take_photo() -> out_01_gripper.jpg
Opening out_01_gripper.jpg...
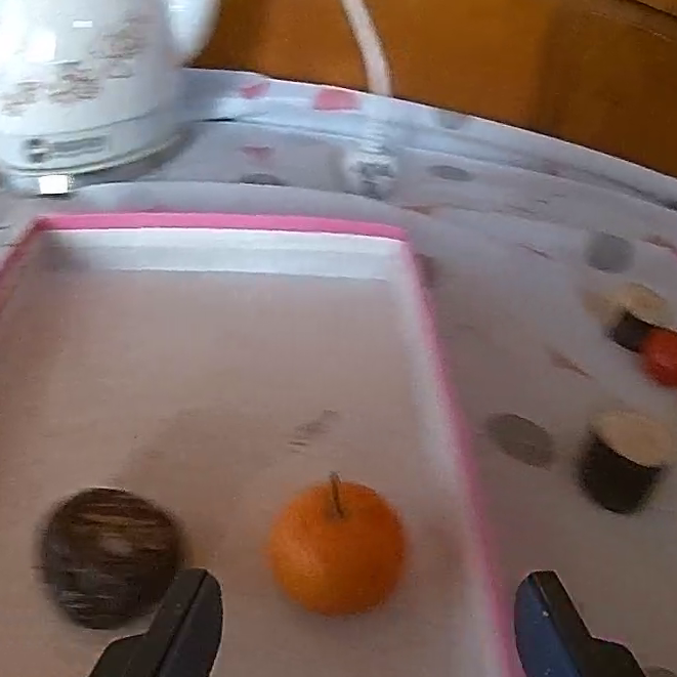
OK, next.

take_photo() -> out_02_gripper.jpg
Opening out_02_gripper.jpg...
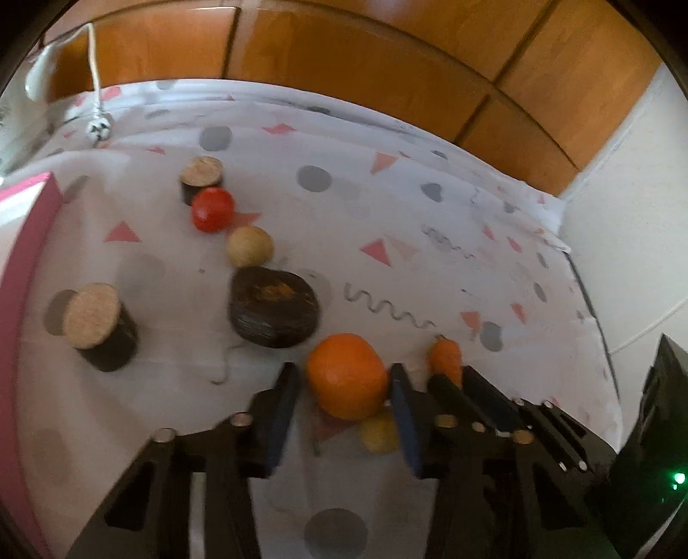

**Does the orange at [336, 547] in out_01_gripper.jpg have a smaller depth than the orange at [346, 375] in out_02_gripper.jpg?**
Nope

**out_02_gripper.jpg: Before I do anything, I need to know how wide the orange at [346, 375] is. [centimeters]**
3.5

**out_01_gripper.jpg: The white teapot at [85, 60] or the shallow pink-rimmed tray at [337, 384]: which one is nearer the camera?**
shallow pink-rimmed tray

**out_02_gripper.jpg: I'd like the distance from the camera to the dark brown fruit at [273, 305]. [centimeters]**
11.7

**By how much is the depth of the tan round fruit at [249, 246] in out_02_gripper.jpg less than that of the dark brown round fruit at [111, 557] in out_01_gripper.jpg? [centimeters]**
2.3

